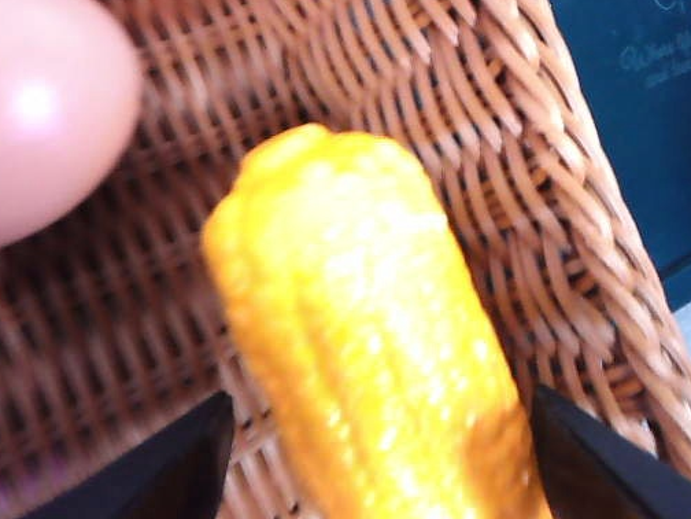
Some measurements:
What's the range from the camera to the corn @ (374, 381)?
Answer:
103 mm
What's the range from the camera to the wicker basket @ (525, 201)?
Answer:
119 mm
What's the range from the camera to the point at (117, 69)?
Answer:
114 mm
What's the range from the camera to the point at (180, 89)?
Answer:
149 mm
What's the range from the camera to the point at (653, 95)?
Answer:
195 mm
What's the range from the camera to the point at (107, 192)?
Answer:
143 mm
